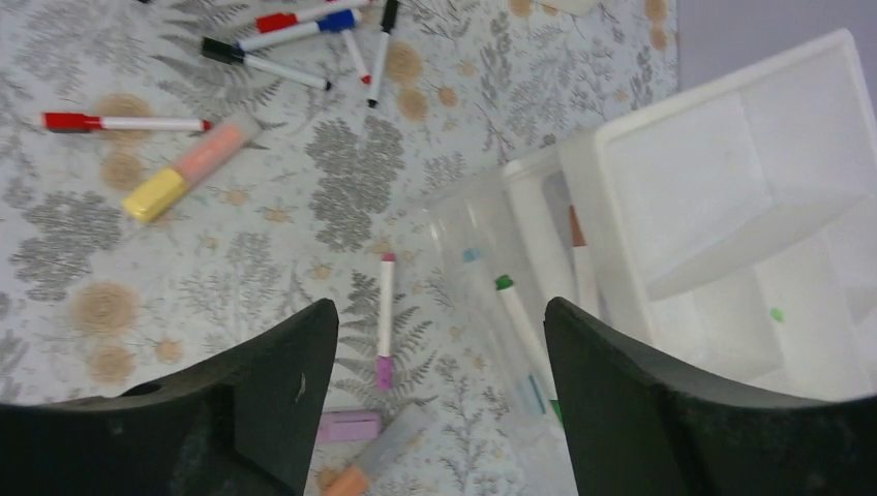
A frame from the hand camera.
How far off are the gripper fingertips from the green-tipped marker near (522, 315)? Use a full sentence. The straight-line distance between the gripper tips and the green-tipped marker near (522, 315) is 15.3 centimeters.
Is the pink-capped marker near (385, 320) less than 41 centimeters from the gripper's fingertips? yes
